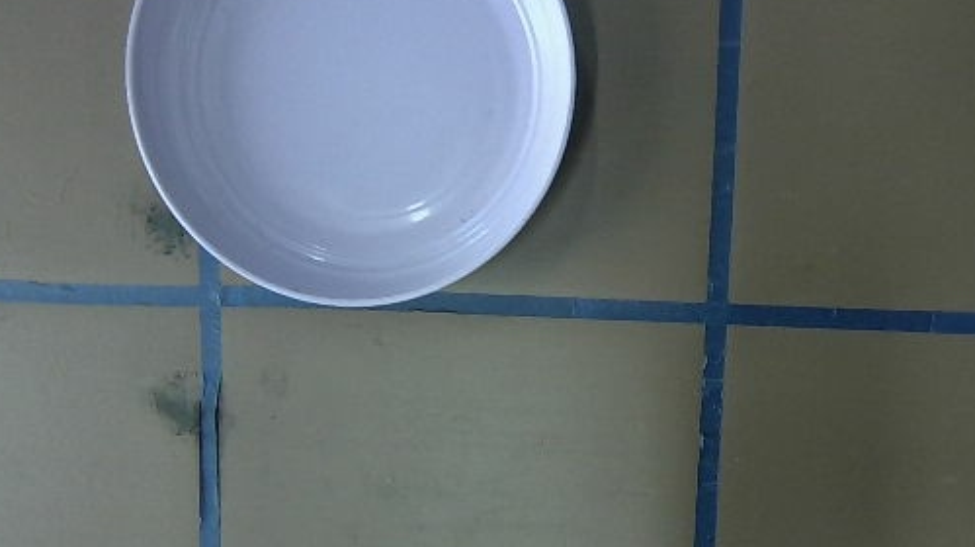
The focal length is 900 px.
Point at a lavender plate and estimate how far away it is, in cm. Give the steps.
Location: (354, 69)
Edges: (126, 77), (575, 77)
Size in the image = 575 - 126 = 449 px
Physical size ≈ 19.9 cm
Distance = focal length * physical size / size in the image = 900 * 19.9 / 449 = 39.9 cm
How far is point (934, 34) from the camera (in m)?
0.40
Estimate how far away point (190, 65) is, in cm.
41.0
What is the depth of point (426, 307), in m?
0.42
